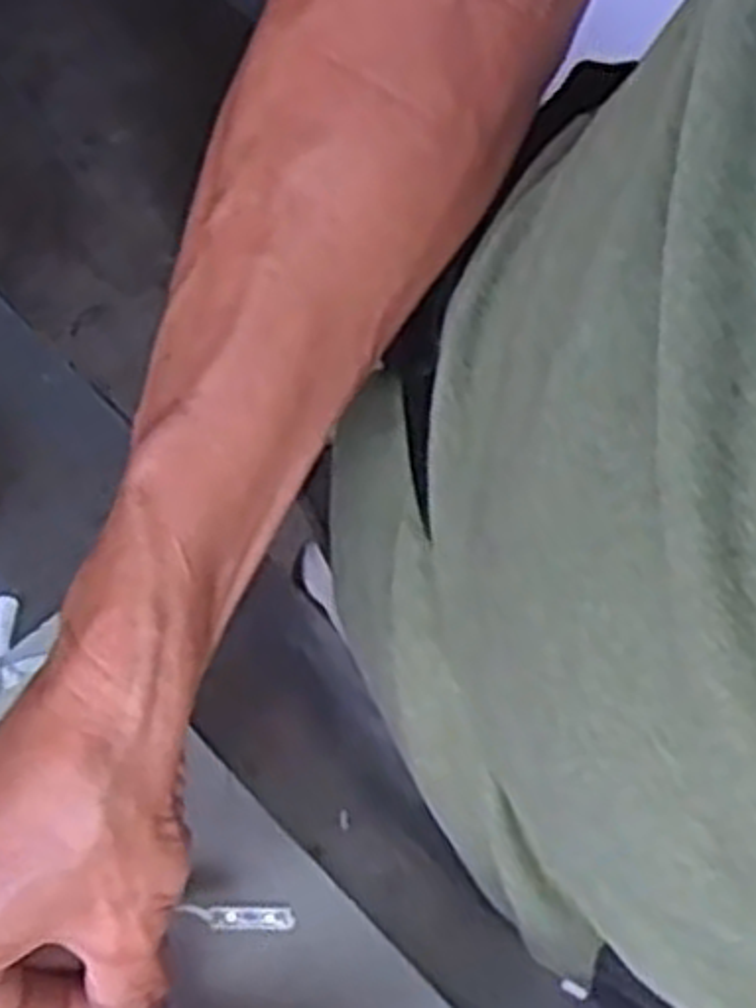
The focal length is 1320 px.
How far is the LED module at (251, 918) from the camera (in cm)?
40.7
